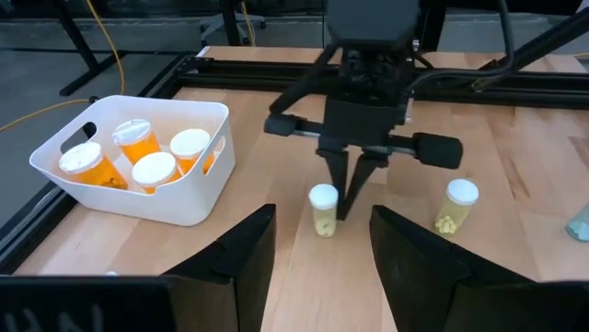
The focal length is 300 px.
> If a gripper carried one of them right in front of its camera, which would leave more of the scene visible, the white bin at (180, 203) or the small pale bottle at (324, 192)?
the small pale bottle
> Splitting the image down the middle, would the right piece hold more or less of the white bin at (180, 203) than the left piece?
less
